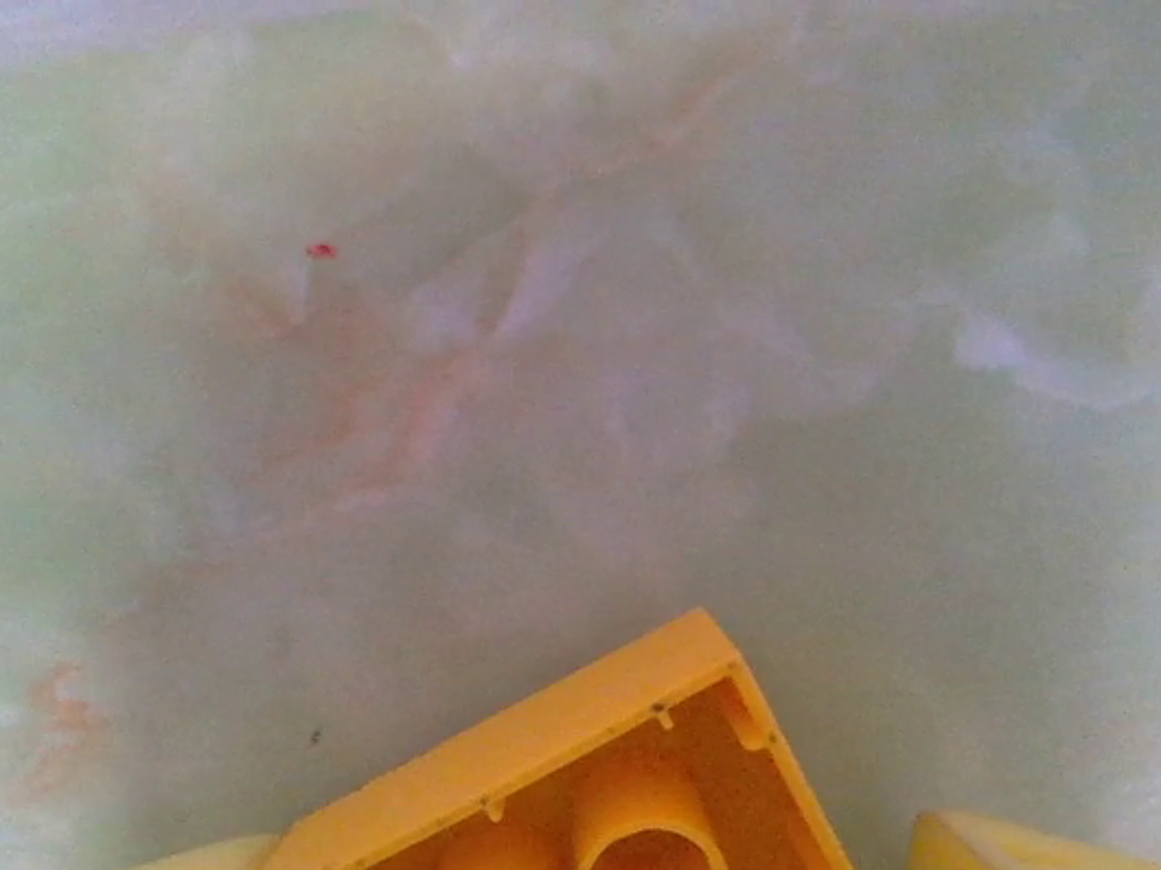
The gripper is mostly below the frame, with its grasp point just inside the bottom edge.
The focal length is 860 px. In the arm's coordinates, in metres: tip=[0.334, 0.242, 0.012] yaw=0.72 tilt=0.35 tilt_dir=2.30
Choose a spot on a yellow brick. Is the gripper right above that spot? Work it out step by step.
Yellow brick: at (581, 866)
Spot straight below the gripper: (602, 861)
Error right in the image ≈ -0.002 m
Error up in the image ≈ 0.006 m
Image right, in the arm's axes = (cos(yaw), sin(yaw)) = (cos(0.72), sin(0.72)) = (0.752, 0.659)
Image up, in the arm's axes = (-sin(yaw), cos(yaw)) = (-0.659, 0.752)
Move = error right · image right + error up · image up = -0.002 · (0.752, 0.659) + 0.006 · (-0.659, 0.752) = (-0.005, 0.003) m
New position = tip + move = (0.334, 0.242) + (-0.005, 0.003) = (0.329, 0.245) m
Distance to move = √((-0.005)² + 0.003²) = 0.006 m
Lined up (within 0.02 m)? 0.006 < 0.02, so yes
